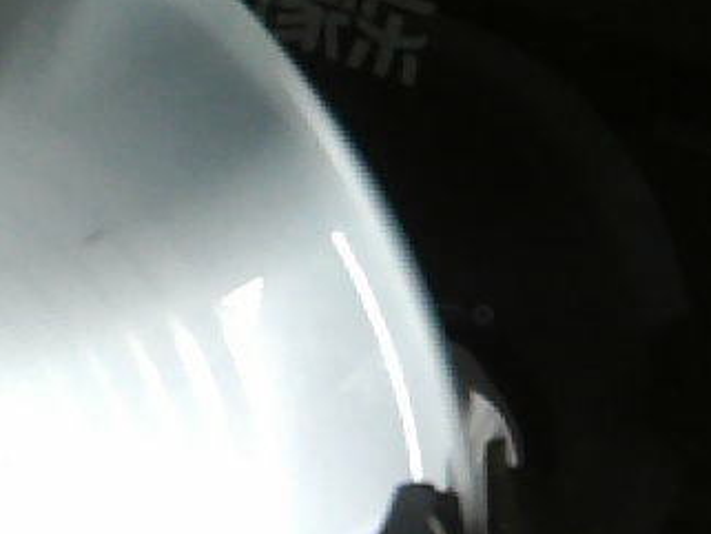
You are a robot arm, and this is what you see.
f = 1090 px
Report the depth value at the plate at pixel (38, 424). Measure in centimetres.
13.8
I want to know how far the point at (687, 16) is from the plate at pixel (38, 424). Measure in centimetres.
11.1
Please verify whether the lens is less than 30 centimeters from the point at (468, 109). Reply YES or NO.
YES.
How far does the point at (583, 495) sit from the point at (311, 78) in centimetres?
8.4
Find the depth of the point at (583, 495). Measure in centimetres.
17.8
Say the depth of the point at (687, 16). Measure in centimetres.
16.7
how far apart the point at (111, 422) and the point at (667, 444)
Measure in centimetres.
8.9
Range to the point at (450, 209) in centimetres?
18.3
